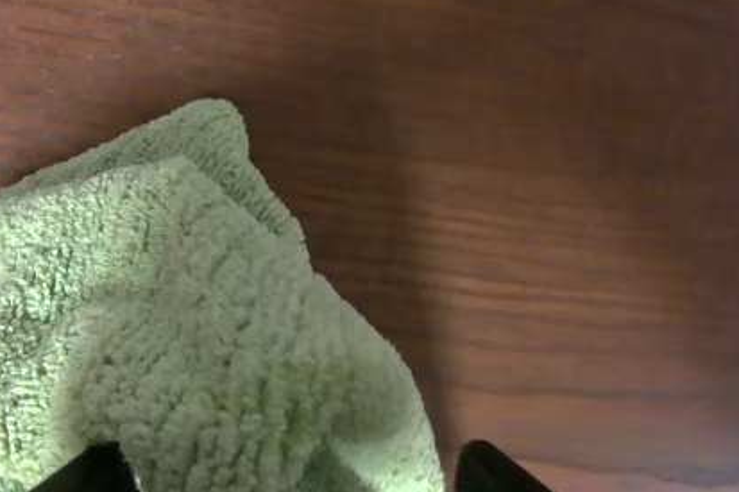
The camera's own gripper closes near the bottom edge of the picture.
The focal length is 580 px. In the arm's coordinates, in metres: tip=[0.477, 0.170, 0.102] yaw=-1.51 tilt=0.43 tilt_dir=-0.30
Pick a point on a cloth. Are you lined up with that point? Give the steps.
Cloth: pixel (251, 432)
Spot straight below the gripper: (287, 475)
Error right in the picture ≈ -0.006 m
Error up in the picture ≈ 0.007 m
Picture right, in the arm's axes = (cos(yaw), sin(yaw)) = (cos(-1.51), sin(-1.51)) = (0.061, -0.998)
Picture up, in the arm's axes = (-sin(yaw), cos(yaw)) = (0.998, 0.061)
Move = error right × picture right + error up × picture up = -0.006 × (0.061, -0.998) + 0.007 × (0.998, 0.061) = (0.007, 0.006) m
Goal = tip + move = (0.477, 0.170) + (0.007, 0.006) = (0.484, 0.176) m
Distance to move = √(0.007² + 0.006²) = 0.009 m
Lined up (within 0.02 m)? 0.009 < 0.02, so yes
